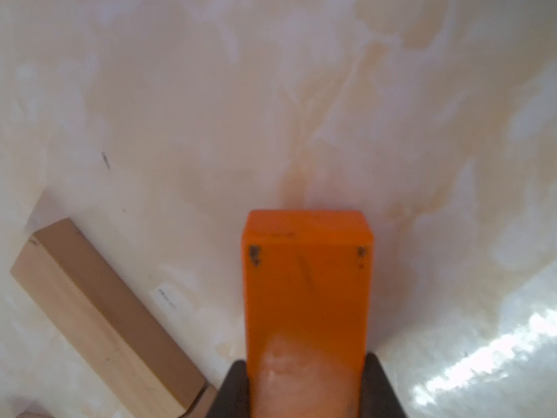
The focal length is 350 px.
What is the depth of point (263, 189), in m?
0.097
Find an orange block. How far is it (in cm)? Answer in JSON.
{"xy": [307, 252], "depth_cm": 7.2}
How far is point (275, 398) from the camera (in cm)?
8.2
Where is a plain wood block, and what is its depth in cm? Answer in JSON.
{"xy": [95, 310], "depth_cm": 11.5}
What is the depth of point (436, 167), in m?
0.081
